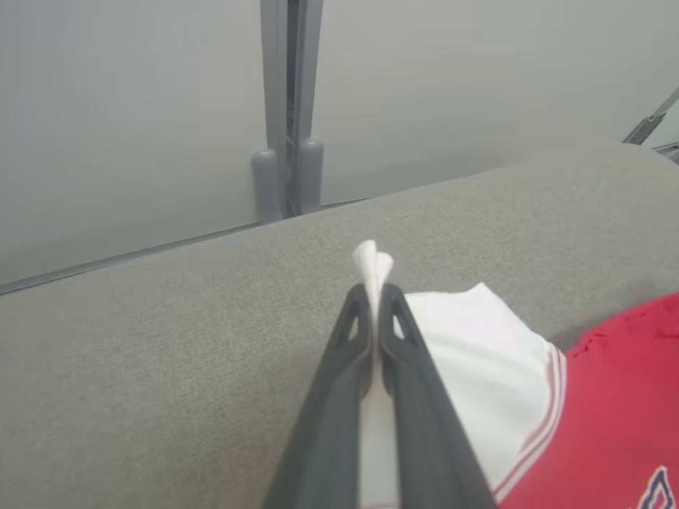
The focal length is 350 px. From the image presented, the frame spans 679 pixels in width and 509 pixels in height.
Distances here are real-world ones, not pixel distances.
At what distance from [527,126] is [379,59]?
0.432 m

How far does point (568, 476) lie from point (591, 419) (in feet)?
0.138

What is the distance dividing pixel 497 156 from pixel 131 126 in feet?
2.320

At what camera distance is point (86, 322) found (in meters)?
0.241

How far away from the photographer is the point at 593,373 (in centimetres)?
22.3

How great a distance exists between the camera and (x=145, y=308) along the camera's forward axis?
250 mm

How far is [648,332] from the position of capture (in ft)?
0.805

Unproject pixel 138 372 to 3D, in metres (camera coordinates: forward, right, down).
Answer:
(0.221, -0.122, 0.072)

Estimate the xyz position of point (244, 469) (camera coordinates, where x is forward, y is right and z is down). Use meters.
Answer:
(0.190, -0.052, 0.117)

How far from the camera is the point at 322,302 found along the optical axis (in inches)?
10.21

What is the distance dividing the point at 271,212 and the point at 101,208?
237 millimetres

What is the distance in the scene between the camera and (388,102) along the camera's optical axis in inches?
22.11

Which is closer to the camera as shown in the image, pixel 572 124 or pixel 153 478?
pixel 153 478

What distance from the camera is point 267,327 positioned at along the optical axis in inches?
9.62

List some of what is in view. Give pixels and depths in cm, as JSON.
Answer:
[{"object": "jersey", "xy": [670, 367], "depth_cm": 23.2}]

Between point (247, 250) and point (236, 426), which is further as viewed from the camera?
point (247, 250)

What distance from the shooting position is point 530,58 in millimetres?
578

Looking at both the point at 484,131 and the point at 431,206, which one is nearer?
the point at 431,206
